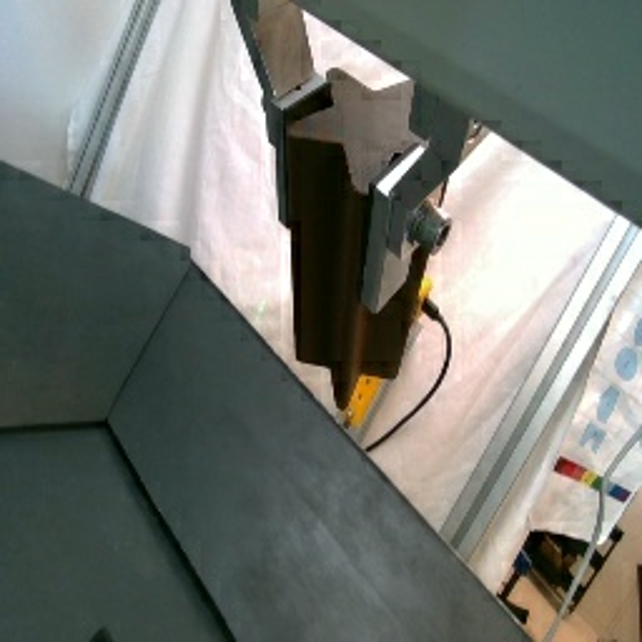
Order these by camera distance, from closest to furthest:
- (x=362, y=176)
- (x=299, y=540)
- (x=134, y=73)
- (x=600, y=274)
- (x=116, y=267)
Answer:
(x=362, y=176) < (x=299, y=540) < (x=600, y=274) < (x=116, y=267) < (x=134, y=73)

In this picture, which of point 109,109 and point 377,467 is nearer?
point 377,467

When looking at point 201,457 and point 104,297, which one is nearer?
point 201,457

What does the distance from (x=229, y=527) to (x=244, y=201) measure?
17.03 inches

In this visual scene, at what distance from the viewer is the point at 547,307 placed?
48.4 centimetres

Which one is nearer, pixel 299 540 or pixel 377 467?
pixel 299 540

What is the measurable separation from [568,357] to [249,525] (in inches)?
15.08

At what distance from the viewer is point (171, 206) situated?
0.765m

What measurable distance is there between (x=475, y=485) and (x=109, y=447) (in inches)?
17.20

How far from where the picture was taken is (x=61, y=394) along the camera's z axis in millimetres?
428

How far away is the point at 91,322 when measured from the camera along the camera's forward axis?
0.466 m

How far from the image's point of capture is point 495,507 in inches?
17.57

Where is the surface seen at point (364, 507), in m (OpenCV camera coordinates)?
(0.057, 0.153, 0.436)

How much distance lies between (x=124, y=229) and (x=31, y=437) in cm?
22.2

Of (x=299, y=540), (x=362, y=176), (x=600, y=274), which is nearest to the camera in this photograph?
(x=362, y=176)

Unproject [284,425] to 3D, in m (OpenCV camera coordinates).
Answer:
(-0.035, 0.093, 0.483)

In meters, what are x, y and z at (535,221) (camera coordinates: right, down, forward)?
(0.288, -0.099, 0.505)

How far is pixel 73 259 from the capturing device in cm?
45.5

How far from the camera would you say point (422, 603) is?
39.0cm

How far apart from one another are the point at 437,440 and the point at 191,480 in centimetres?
31.5

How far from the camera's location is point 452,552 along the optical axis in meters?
0.419

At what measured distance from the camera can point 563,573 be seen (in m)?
2.774

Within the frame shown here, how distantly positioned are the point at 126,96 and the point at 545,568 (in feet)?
10.973
